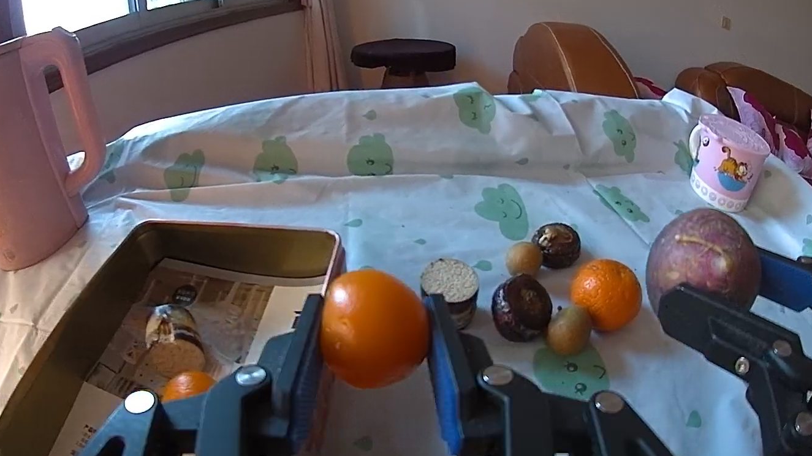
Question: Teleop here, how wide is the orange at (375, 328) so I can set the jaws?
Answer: Around 3.1 centimeters

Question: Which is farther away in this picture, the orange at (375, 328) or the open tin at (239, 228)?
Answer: The open tin

